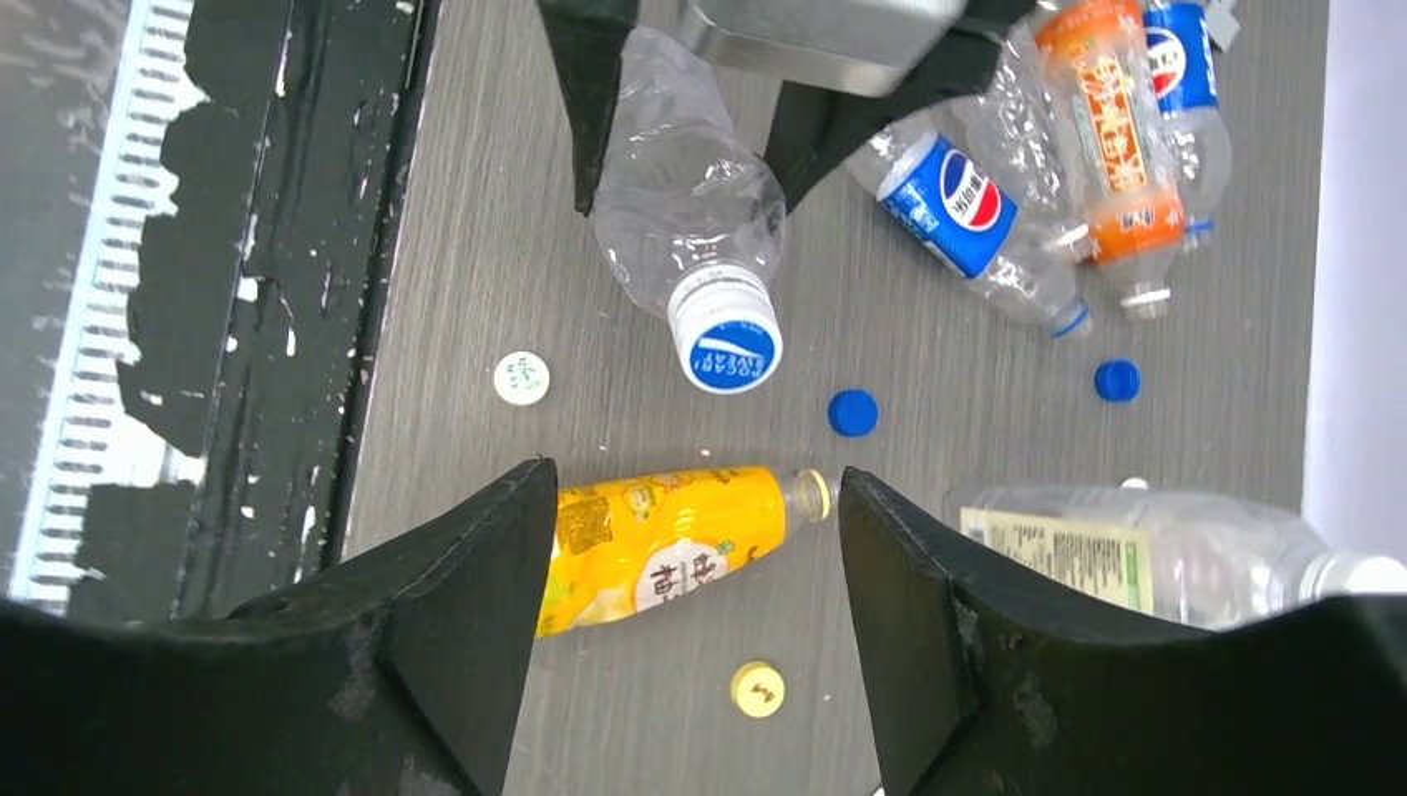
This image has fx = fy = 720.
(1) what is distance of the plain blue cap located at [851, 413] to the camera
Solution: 45.1 centimeters.
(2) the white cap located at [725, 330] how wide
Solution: 2.8 centimeters.
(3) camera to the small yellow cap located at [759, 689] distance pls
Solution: 42.5 centimeters.
